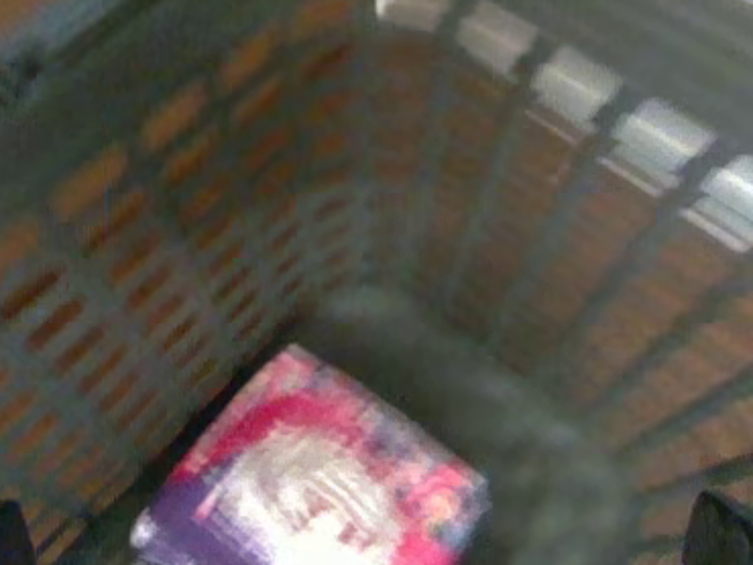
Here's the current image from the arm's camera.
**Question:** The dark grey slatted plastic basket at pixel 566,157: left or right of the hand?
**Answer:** right

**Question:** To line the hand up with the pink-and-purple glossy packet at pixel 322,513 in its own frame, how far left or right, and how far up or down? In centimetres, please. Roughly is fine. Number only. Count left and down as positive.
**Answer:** [+2, +15]

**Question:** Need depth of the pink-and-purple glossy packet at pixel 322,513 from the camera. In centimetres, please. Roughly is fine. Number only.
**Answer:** 31

